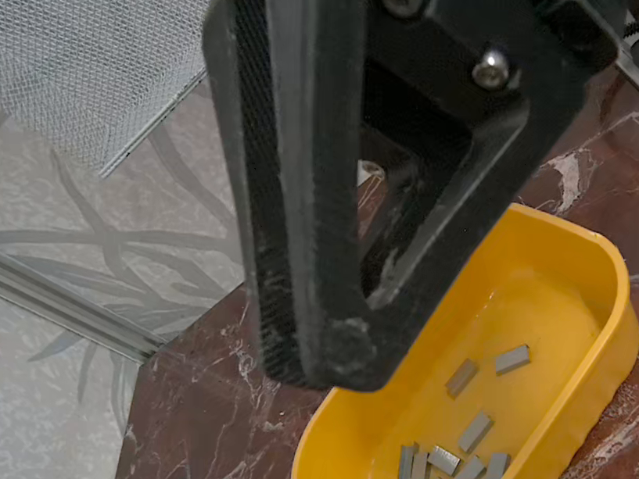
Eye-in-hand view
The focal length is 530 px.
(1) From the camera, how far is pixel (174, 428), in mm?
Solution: It's roughly 667 millimetres from the lens.
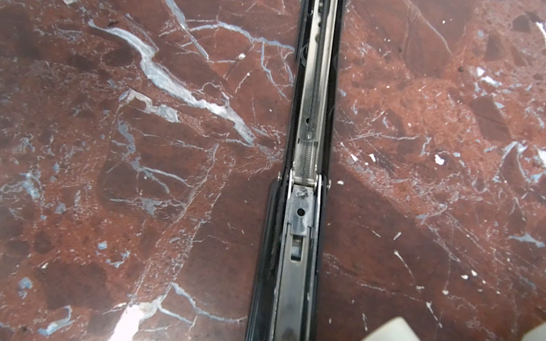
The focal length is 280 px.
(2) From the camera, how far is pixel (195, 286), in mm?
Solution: It's roughly 140 millimetres from the lens.
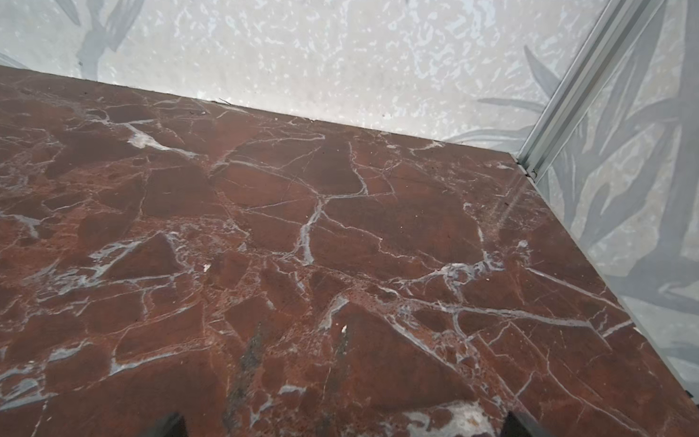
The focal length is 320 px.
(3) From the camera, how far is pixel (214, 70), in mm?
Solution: It's roughly 409 millimetres from the lens.
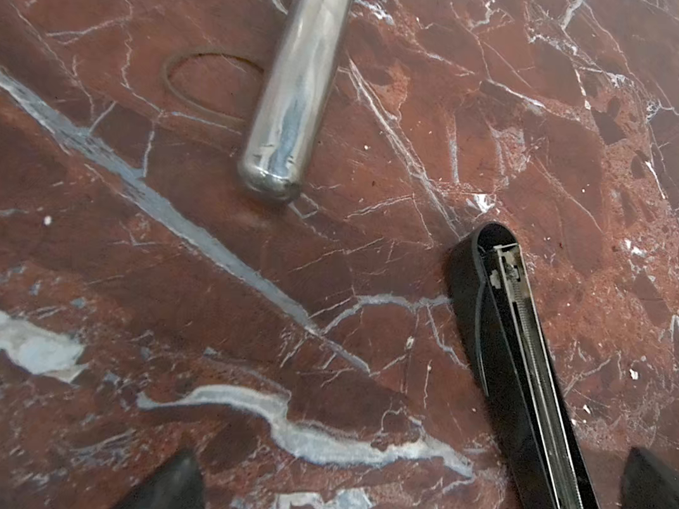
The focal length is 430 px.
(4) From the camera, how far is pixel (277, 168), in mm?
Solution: It's roughly 154 millimetres from the lens.
